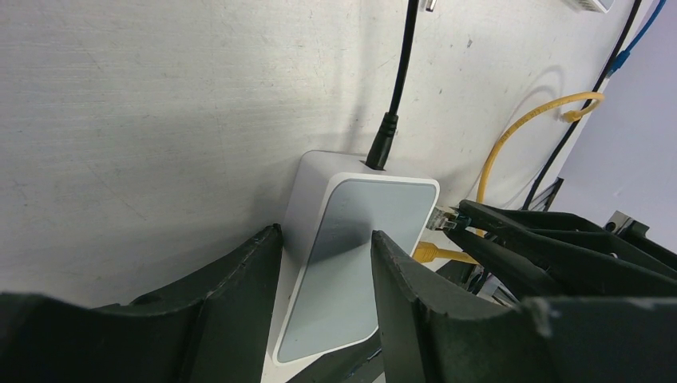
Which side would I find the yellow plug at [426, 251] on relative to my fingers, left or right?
Right
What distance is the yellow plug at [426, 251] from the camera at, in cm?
About 21.1 centimeters
